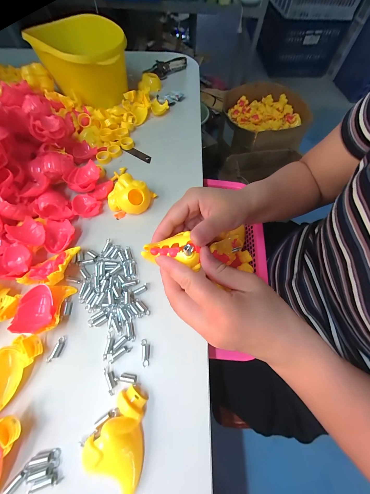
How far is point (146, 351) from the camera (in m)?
0.217
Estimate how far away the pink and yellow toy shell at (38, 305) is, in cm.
23.1
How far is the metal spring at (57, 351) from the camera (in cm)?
22.2
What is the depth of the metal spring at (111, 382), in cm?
21.0
